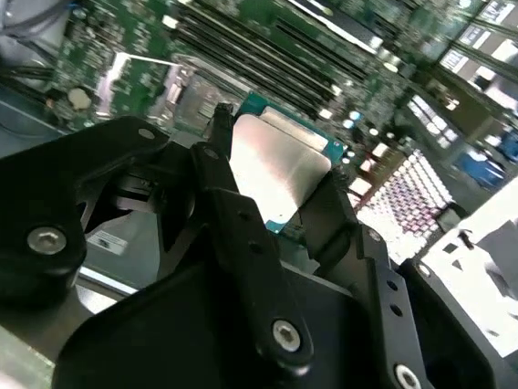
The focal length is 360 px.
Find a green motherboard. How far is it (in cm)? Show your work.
Pixel: (166, 43)
Edge pixels: (60, 55), (441, 55)
Size in pixels = 441 - 60 = 381 px
Actual size: about 33.0 cm
Depth = focal length * actual size / size in pixels = 360 * 33.0 / 381 = 31.2 cm
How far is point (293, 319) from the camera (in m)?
0.065
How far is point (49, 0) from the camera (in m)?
0.311
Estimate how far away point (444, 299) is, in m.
0.099
